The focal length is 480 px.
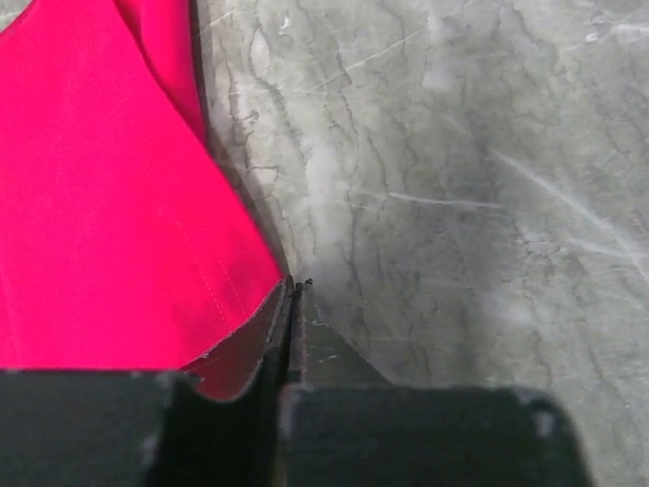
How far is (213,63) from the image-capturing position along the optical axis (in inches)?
6.81

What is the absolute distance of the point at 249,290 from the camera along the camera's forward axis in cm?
15.3

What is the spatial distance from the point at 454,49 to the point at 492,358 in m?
0.087

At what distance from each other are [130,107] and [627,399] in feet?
0.571

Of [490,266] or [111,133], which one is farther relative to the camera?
[111,133]

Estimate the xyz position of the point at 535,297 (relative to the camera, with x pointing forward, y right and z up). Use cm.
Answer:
(12.5, 5.5, -1.4)

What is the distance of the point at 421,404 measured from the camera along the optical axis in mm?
33

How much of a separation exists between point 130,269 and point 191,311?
29 mm

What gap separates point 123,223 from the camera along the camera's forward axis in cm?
16.8

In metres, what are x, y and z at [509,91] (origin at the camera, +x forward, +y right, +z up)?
(0.128, 0.050, 0.041)

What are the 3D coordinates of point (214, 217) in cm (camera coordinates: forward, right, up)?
(15.6, -3.6, 0.9)

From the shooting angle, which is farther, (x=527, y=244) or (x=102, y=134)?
(x=102, y=134)

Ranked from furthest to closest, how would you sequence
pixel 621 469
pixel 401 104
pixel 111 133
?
pixel 111 133, pixel 401 104, pixel 621 469

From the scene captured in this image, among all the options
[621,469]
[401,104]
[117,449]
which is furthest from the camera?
[401,104]

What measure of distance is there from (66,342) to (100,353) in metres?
0.018

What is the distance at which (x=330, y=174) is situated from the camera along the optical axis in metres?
0.151

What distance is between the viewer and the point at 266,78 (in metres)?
0.163

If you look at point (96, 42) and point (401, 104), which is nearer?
point (401, 104)

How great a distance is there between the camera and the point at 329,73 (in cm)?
15.2

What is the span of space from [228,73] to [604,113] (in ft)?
0.394

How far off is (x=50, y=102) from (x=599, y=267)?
0.659 feet

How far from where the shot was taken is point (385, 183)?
143 millimetres

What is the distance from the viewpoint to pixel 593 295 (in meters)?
0.119
